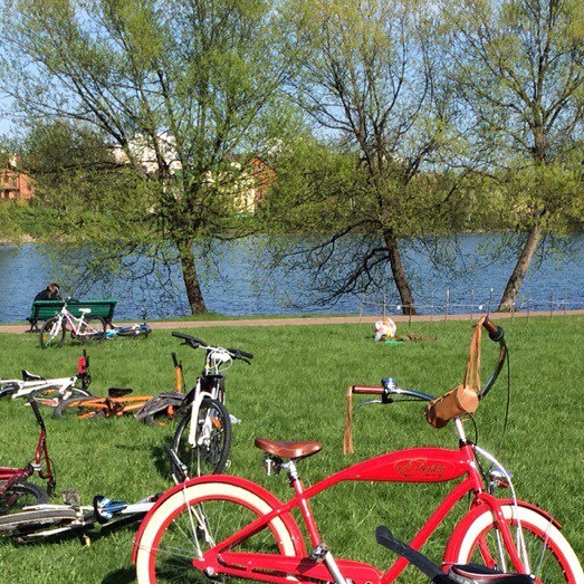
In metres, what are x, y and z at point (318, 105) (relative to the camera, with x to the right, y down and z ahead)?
(0.80, -5.77, 31.14)

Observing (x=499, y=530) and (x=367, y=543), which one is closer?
(x=499, y=530)

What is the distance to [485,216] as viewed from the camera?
31.3m

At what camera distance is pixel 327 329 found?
20.4 meters

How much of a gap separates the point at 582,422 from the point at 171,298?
72.1ft

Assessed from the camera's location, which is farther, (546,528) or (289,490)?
(289,490)

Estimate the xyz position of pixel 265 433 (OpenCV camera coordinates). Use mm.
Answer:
(-256, 1361, 9270)

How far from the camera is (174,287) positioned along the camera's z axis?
32.3m

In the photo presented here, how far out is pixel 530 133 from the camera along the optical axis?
1242 inches

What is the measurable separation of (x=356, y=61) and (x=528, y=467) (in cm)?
2426

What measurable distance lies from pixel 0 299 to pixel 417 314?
18.7 metres

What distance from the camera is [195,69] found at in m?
26.8

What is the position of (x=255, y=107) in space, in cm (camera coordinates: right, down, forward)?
(-104, -504, 2735)

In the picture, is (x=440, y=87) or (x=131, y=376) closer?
(x=131, y=376)

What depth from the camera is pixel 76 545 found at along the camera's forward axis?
5985mm

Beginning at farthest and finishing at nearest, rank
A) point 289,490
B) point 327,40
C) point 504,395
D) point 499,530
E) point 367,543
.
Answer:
1. point 327,40
2. point 504,395
3. point 289,490
4. point 367,543
5. point 499,530

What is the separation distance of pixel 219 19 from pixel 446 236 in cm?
1019

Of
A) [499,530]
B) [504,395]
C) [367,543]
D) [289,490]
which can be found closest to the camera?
[499,530]

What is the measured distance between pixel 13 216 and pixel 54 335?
1135cm

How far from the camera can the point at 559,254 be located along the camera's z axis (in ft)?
107

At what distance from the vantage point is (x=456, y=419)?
157 inches

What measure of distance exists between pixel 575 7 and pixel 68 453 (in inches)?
1024

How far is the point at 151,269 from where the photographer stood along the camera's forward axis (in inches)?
1164
